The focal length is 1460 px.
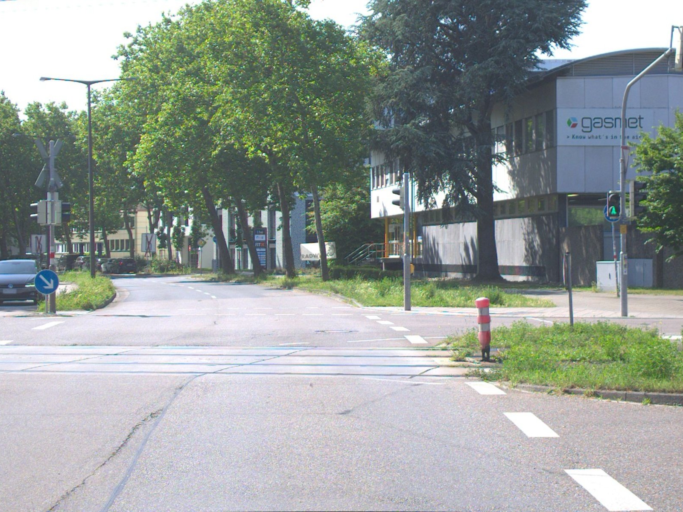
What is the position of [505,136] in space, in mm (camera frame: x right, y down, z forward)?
(6615, -4799, 59069)

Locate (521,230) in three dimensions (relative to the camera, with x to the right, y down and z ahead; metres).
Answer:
(8.45, -1.21, 68.79)

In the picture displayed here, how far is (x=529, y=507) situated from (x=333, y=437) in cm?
316

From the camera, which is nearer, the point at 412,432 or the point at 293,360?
the point at 412,432

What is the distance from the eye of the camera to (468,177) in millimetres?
58921

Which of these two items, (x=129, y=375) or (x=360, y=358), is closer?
(x=129, y=375)

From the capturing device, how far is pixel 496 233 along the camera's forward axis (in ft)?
204

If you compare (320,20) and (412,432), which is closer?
(412,432)

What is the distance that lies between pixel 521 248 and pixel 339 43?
699 inches

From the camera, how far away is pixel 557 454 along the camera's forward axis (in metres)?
10.6

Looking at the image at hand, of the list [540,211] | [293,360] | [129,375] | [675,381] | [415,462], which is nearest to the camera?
[415,462]

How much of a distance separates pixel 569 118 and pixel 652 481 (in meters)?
51.3

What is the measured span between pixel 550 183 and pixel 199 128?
17414mm

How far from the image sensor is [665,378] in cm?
1414

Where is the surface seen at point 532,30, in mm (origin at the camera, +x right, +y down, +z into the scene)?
(7546, -8862, 57753)

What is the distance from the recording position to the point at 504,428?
12.0 metres

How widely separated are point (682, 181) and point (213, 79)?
27.0m

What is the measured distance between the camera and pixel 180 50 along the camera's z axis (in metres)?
77.9

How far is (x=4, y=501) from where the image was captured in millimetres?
8698

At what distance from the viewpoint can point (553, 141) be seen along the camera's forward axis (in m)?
62.7

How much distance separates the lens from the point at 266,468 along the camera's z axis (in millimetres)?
9972

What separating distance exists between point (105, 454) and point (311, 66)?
4411 cm

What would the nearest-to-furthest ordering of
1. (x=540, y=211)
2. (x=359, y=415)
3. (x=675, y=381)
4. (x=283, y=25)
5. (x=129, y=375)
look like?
(x=359, y=415), (x=675, y=381), (x=129, y=375), (x=283, y=25), (x=540, y=211)
